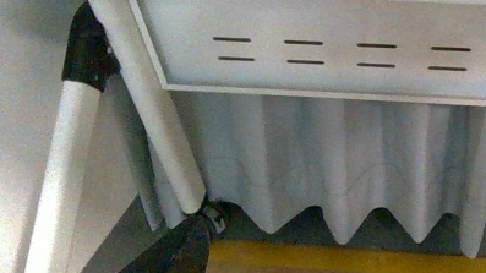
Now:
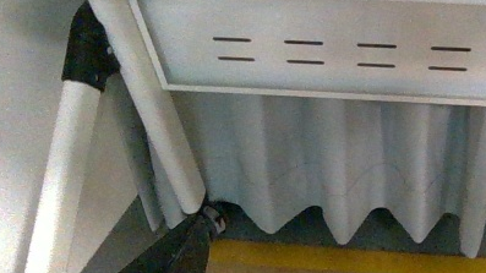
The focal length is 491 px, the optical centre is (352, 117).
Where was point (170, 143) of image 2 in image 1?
[170, 143]
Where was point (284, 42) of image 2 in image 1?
[284, 42]
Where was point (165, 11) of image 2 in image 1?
[166, 11]
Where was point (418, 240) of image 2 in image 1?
[417, 240]
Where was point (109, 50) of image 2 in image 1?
[109, 51]
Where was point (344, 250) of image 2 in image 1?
[344, 250]
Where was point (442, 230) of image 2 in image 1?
[442, 230]
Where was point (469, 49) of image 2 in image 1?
[469, 49]
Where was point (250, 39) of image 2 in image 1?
[250, 39]
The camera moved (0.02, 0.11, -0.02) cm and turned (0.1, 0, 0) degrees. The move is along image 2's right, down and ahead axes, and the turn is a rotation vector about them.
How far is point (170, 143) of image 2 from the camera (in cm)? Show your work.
In image 1: (170, 143)
Lens distortion: small
With the camera's turn undone = (170, 143) rotated by (-0.1, 0, 0) degrees = (170, 144)
Shift in y = 144 - 143 = 1 px, too small to triangulate
Estimated depth ~ 64.4 cm
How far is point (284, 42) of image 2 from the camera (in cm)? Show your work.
In image 1: (284, 42)
Lens distortion: small
With the camera's turn undone = (284, 42) rotated by (-0.1, 0, 0) degrees = (284, 43)
Shift in y = 43 - 42 = 1 px, too small to triangulate
Estimated depth ~ 54.2 cm
